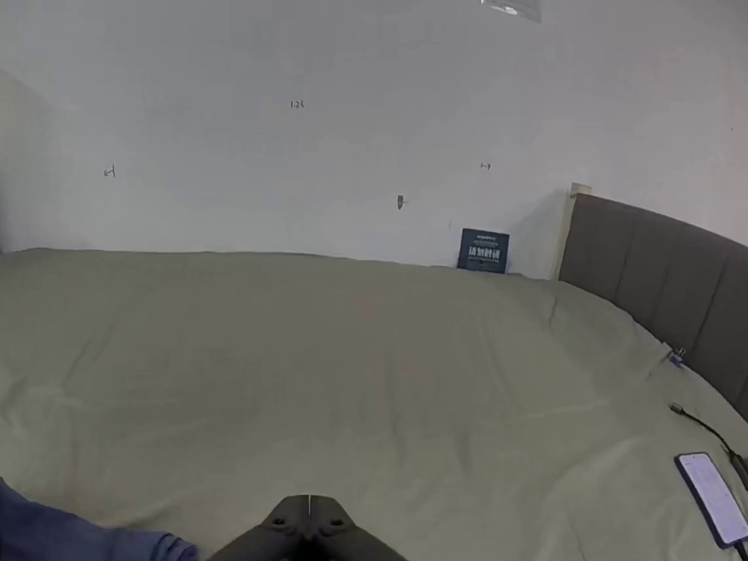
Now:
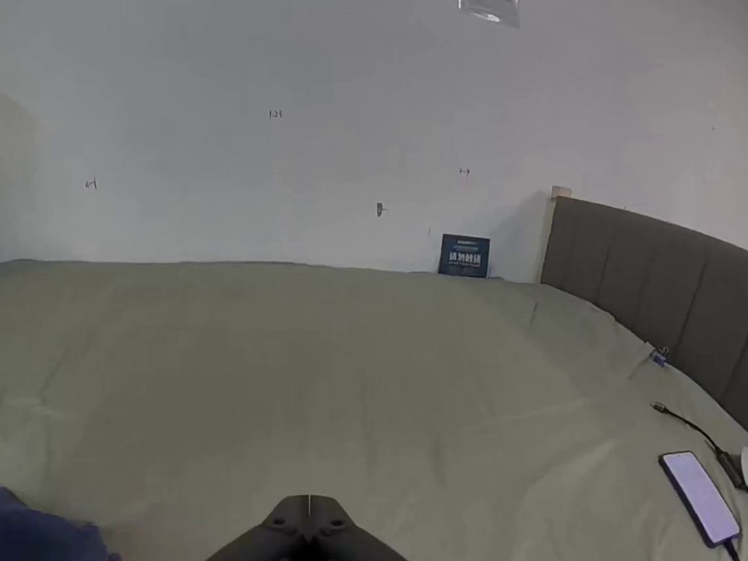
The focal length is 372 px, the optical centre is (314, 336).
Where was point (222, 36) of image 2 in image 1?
[243, 26]
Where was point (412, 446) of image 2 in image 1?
[438, 440]
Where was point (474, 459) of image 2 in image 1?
[498, 454]
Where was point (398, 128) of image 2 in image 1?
[419, 122]
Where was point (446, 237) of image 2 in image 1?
[466, 232]
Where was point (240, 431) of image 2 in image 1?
[267, 423]
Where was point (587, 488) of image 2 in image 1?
[606, 485]
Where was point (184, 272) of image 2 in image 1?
[204, 262]
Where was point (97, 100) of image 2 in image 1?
[115, 89]
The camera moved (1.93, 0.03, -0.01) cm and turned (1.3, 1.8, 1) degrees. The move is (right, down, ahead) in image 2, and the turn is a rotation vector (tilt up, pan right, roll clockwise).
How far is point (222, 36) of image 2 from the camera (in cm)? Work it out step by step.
In image 1: (243, 26)
Lens distortion: too large to triangulate
Depth ≈ 88.3 cm
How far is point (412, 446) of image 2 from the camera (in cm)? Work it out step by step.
In image 1: (438, 440)
Lens distortion: too large to triangulate
Depth ≈ 39.9 cm
